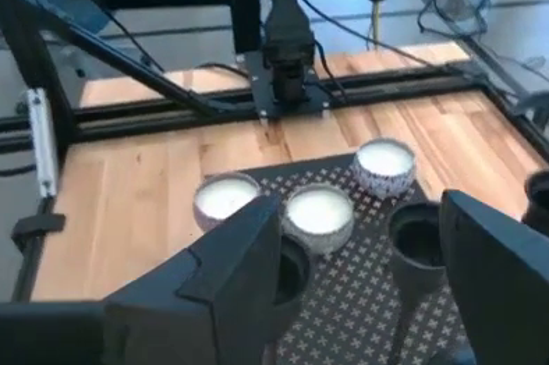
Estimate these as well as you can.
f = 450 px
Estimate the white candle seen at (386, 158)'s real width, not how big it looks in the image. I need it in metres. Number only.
0.057
